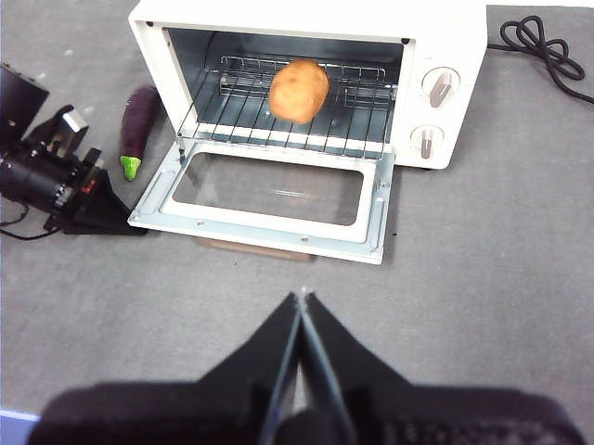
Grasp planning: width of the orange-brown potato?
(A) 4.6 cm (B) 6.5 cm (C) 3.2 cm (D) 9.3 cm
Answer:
B
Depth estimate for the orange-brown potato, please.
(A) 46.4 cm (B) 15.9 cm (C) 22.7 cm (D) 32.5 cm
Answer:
A
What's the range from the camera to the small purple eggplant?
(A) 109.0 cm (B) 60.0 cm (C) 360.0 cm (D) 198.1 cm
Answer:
B
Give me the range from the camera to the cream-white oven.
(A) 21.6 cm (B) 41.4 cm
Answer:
B
